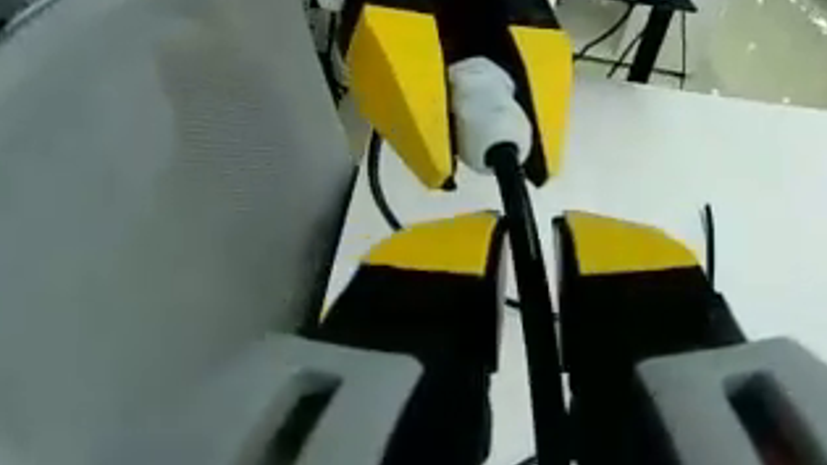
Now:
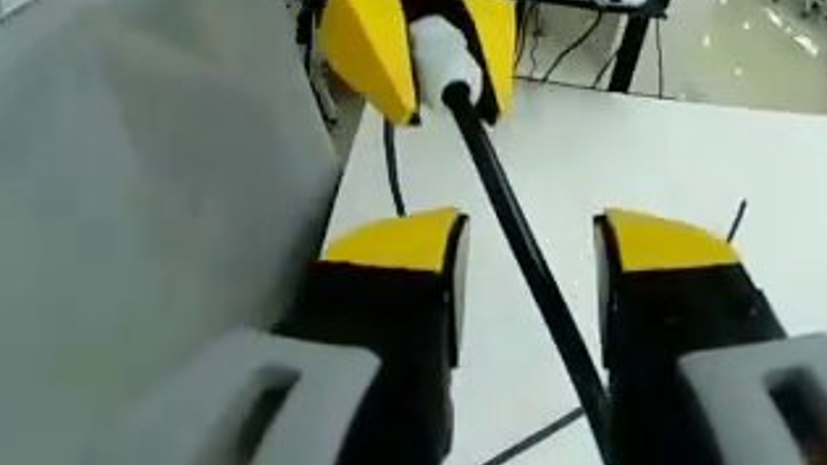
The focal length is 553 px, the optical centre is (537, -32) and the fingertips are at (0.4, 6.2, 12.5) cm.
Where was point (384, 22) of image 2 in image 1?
[418, 64]
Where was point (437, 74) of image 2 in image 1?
[480, 131]
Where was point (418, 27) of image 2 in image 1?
[459, 72]
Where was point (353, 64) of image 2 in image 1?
[377, 107]
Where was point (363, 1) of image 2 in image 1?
[395, 39]
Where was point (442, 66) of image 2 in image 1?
[487, 122]
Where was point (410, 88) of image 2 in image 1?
[445, 142]
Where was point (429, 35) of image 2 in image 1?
[472, 83]
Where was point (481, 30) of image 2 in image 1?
[533, 72]
